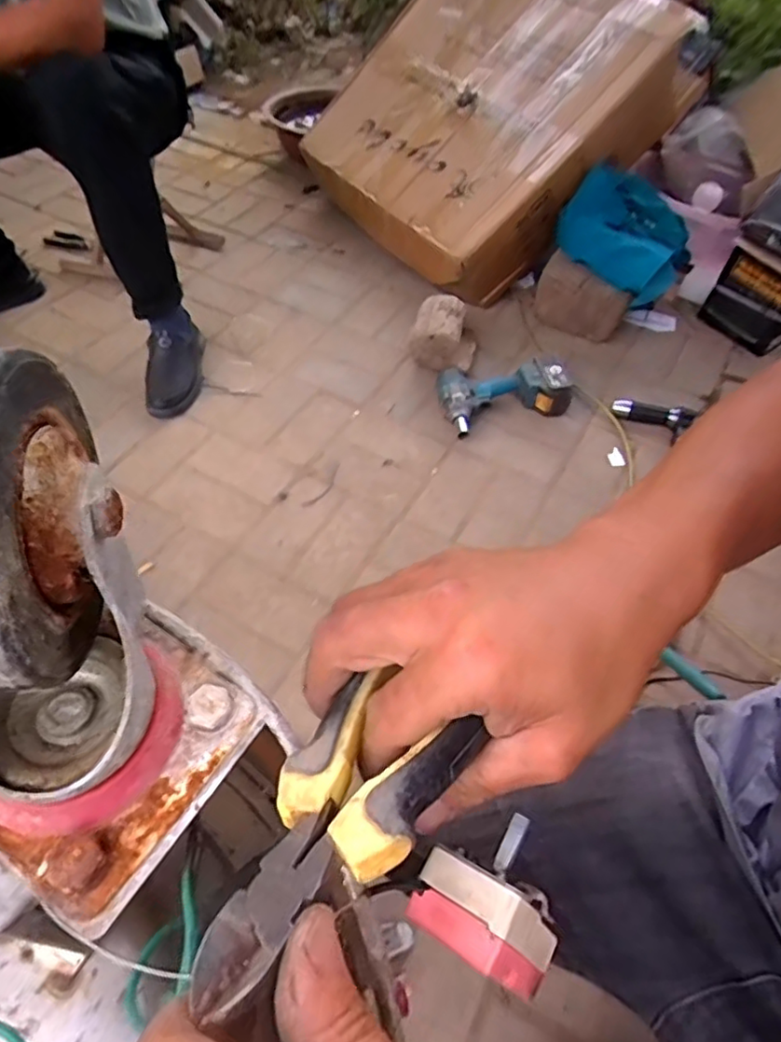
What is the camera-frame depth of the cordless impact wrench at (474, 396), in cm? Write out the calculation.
Opposite edges: (441, 406), (568, 377)
Physical size across the line of sight: about 24.7 cm
Apparent size = sqrt((568 - 441)^2 + (406 - 377)^2) = 130 px
Focal length: about 610 px
Distance from the camera = focal length * physical size / apparent size = 610 * 24.7 / 130 = 115.9 cm
